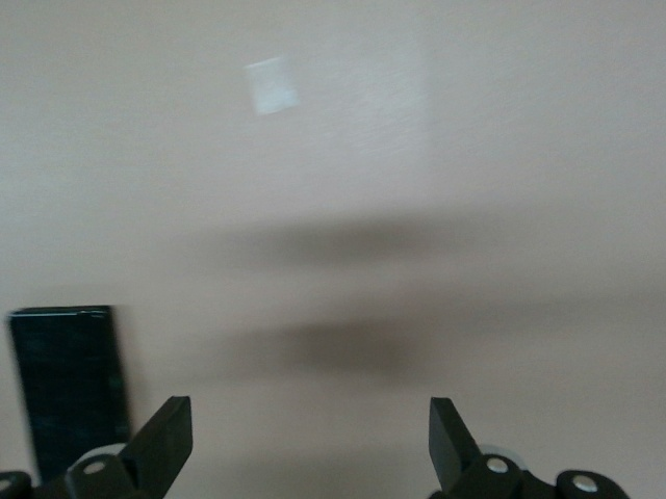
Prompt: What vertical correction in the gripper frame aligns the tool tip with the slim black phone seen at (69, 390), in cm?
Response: down 4.5cm

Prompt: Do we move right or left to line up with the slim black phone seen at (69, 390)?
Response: left

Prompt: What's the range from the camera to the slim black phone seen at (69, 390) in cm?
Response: 28.3cm

